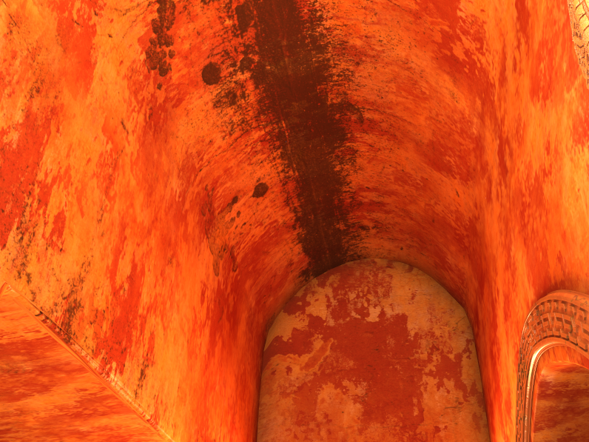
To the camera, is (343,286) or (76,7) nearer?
(76,7)

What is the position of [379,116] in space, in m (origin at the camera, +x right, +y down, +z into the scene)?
(0.66, -0.83, 5.07)

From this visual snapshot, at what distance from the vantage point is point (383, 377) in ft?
19.0

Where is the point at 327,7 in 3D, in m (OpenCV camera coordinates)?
(0.21, -1.43, 4.45)

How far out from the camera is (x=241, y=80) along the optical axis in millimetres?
4623

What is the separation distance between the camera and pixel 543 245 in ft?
9.03

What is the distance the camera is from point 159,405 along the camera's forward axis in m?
3.68

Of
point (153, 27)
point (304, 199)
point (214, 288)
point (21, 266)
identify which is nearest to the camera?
point (21, 266)

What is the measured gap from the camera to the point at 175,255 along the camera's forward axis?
4.19 metres

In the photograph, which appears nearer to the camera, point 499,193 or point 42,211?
point 42,211

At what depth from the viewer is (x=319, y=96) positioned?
16.4ft

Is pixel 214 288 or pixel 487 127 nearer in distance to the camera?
pixel 487 127

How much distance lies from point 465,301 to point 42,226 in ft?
13.7

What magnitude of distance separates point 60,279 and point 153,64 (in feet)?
5.32

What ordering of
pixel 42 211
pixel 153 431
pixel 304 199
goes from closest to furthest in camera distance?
1. pixel 42 211
2. pixel 153 431
3. pixel 304 199

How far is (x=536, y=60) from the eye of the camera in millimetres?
2703

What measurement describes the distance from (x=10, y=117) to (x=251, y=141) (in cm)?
245

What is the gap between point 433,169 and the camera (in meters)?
5.10

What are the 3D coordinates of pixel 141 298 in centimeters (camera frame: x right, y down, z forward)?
(-78, 42, 361)

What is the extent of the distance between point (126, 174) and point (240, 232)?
184cm

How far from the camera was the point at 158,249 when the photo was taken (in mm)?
3928

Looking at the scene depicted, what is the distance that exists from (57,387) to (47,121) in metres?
1.20

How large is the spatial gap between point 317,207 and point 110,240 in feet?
9.16
